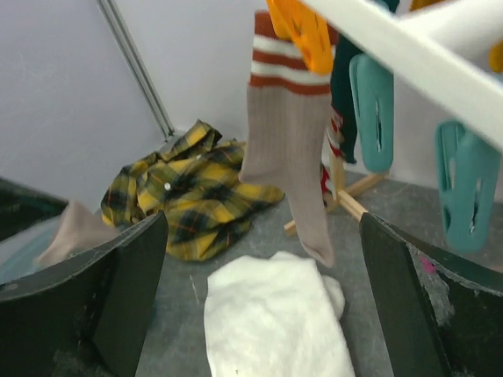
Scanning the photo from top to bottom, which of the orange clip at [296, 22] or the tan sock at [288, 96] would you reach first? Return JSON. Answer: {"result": "the orange clip"}
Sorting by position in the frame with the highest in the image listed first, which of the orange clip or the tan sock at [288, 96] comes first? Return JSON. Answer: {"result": "the orange clip"}
